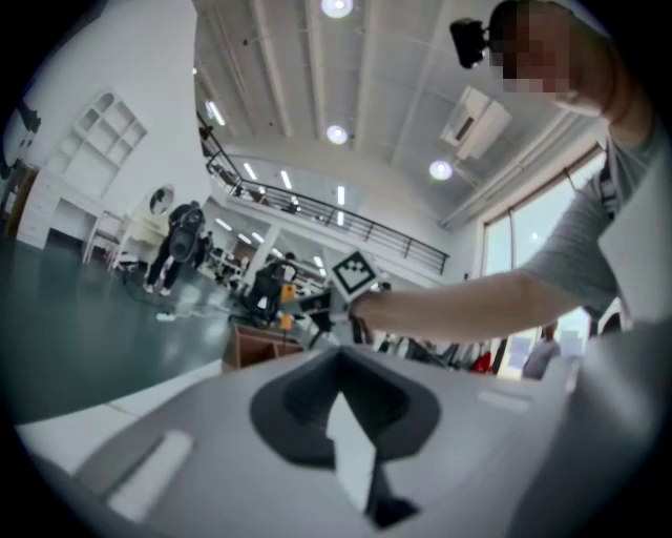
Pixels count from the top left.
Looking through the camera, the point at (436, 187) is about 450 centimetres away.
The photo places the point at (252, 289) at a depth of 221 centimetres.
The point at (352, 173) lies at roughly 482 centimetres from the camera.
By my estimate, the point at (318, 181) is 636 centimetres from the camera.
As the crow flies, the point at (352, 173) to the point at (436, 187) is 289 centimetres.
